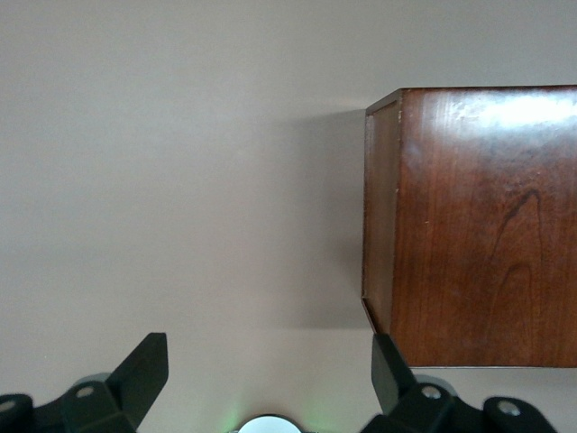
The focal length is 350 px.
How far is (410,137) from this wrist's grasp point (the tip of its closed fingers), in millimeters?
311

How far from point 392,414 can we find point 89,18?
2.329 ft

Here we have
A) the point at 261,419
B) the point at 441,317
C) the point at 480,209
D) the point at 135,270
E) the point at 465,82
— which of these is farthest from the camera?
the point at 261,419

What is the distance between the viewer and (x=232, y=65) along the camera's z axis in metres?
0.580

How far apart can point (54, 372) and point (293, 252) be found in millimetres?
545

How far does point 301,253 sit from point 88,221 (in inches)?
15.56

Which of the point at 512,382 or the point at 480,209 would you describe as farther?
the point at 512,382

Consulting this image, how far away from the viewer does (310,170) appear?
61.1 cm

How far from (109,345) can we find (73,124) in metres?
0.423

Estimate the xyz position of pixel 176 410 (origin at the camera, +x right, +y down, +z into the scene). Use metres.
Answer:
(-0.237, 0.392, 0.713)

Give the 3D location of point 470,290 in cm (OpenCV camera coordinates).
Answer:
(21.9, 8.5, 42.4)

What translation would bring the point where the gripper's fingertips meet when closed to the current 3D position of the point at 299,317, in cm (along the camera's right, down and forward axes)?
(2.6, 12.2, 50.1)

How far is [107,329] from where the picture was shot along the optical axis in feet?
2.230

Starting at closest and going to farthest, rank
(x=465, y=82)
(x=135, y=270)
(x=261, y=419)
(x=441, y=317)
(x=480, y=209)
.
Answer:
(x=480, y=209), (x=441, y=317), (x=465, y=82), (x=135, y=270), (x=261, y=419)

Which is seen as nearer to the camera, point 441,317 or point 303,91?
point 441,317

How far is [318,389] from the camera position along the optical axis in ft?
2.281

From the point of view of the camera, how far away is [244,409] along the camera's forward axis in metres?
0.709

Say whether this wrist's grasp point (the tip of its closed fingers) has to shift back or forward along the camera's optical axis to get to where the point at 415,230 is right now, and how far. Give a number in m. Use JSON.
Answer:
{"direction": "forward", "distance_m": 0.248}

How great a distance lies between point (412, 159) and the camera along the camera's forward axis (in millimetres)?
396

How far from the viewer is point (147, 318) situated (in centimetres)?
67.3

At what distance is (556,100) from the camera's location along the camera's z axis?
0.381m

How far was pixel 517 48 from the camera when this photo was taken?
22.23 inches

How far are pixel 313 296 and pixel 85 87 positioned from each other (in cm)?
54.3

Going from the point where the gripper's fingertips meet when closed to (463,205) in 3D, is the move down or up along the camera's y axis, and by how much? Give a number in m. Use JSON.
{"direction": "up", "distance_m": 0.080}

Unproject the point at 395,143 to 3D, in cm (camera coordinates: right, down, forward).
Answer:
(12.1, -8.9, 40.6)

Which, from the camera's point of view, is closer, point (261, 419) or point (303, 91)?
point (303, 91)

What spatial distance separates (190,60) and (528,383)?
2.835 ft
